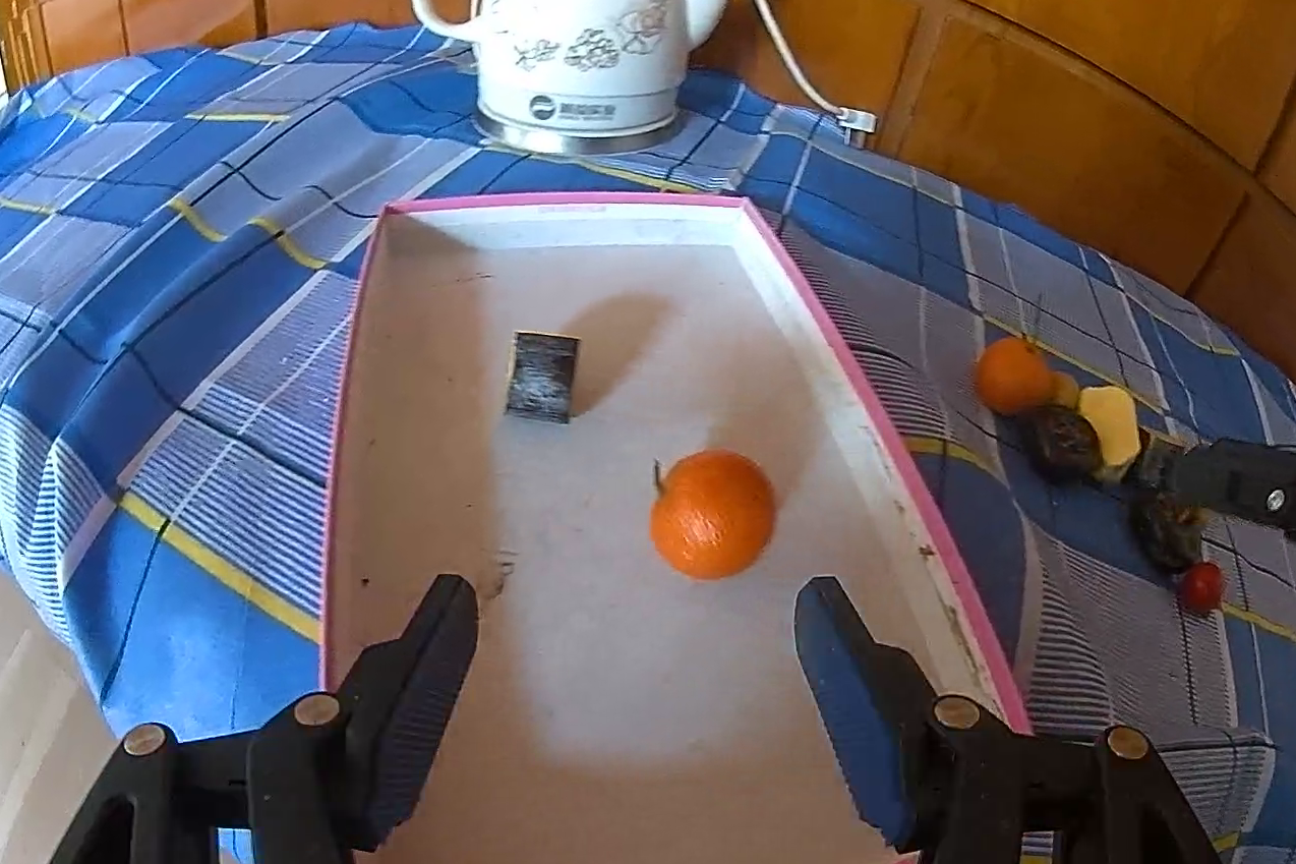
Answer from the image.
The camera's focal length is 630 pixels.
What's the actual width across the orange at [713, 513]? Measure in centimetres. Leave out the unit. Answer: 3.7
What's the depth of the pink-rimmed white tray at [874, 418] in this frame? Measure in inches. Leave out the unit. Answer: 8.6
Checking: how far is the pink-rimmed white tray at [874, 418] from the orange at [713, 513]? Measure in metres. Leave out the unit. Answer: 0.085
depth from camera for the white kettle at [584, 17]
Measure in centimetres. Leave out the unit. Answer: 32.3
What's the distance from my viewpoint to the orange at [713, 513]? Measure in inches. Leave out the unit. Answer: 6.8
